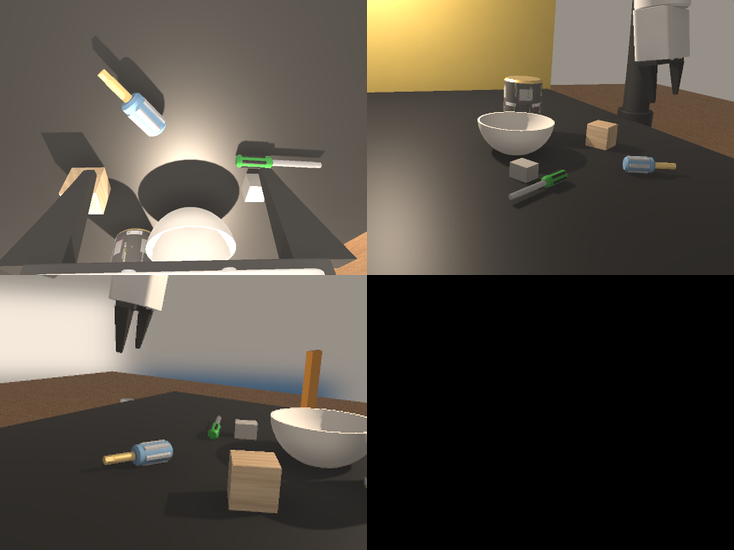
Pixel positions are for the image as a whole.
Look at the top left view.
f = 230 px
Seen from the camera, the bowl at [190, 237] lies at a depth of 0.388 meters.
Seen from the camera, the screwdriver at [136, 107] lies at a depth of 0.217 meters.
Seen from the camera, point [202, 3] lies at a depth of 0.186 meters.
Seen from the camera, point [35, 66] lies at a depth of 0.215 meters.
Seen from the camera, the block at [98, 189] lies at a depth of 0.276 meters.
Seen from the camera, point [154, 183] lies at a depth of 0.318 meters.
